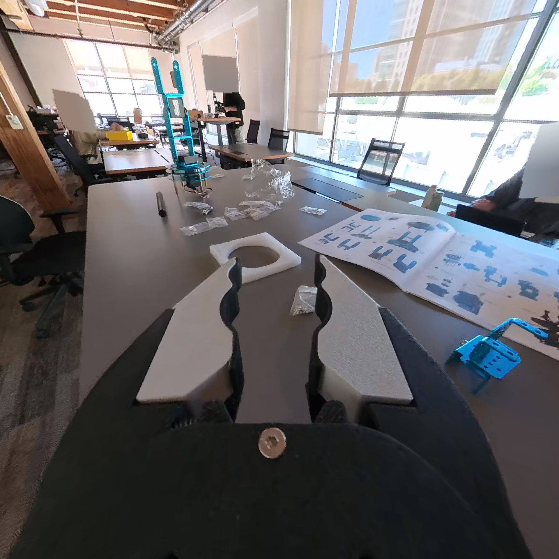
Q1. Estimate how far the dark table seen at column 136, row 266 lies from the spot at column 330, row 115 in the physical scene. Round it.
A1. ~503 cm.

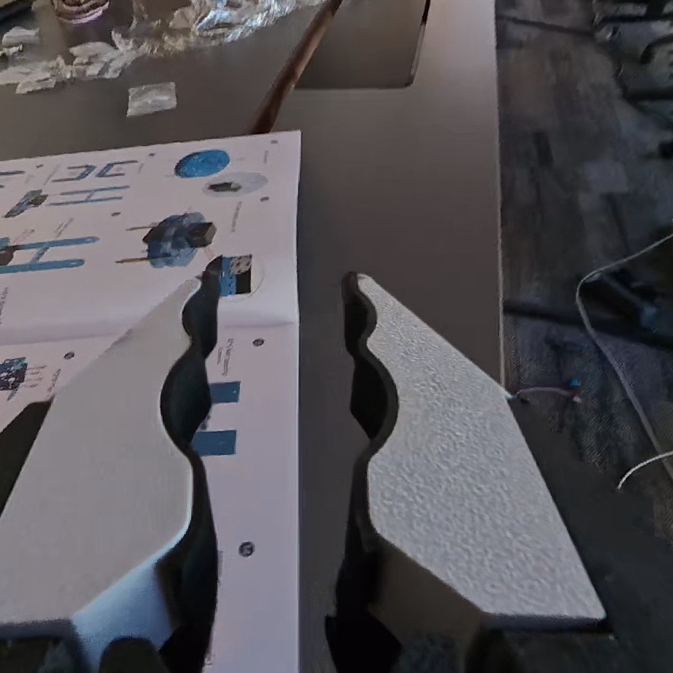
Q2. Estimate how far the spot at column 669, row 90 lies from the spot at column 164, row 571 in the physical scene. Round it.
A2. ~321 cm.

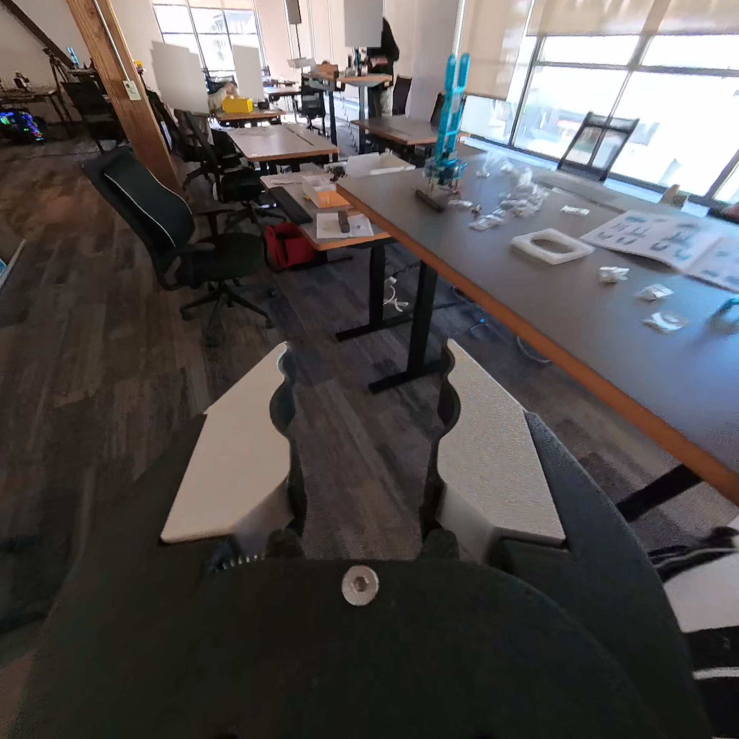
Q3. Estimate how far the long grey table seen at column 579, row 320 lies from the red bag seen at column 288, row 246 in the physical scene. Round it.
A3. ~249 cm.

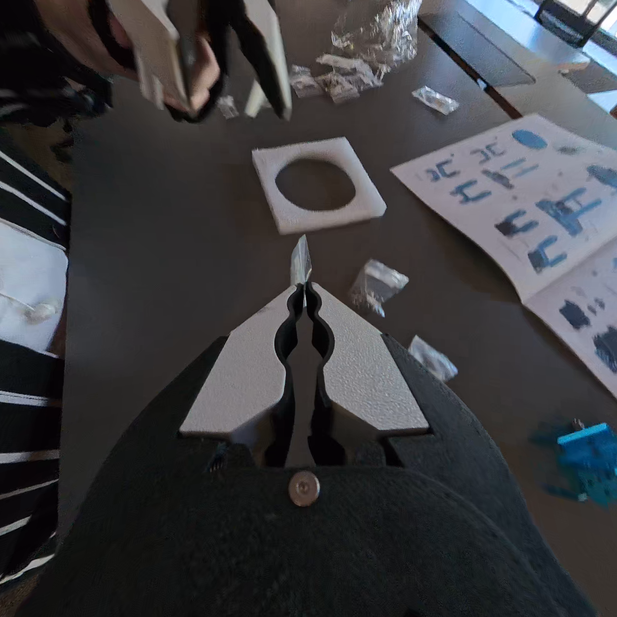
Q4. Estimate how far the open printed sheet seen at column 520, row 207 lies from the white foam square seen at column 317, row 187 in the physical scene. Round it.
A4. ~23 cm.

